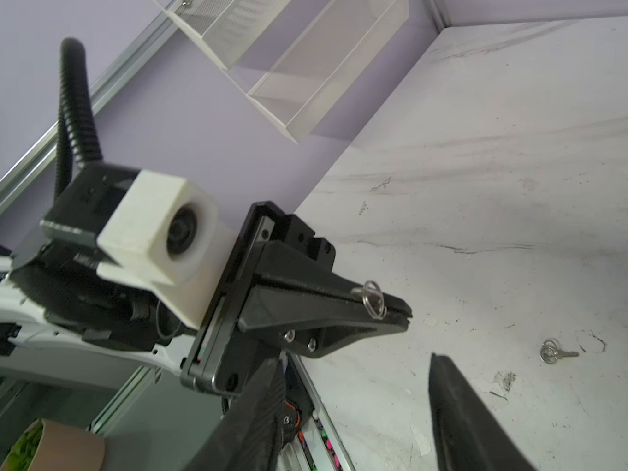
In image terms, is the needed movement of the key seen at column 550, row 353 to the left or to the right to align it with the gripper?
left
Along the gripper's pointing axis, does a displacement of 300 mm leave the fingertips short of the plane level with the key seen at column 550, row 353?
nope
